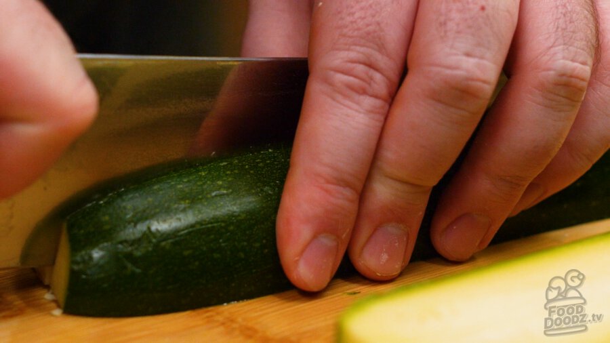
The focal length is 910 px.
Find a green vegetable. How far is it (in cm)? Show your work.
Position in the image: (175, 240)
Edges: (51, 285), (277, 204)
Size in the image = √((277 - 51)² + (285 - 204)²) = 240 px
Actual size ≈ 5.8 cm
Depth = focal length · actual size / size in the image = 910 · 5.8 / 240 = 22.0 cm
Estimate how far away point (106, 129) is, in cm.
21.9
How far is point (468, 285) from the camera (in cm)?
21.7
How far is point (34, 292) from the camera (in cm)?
22.3
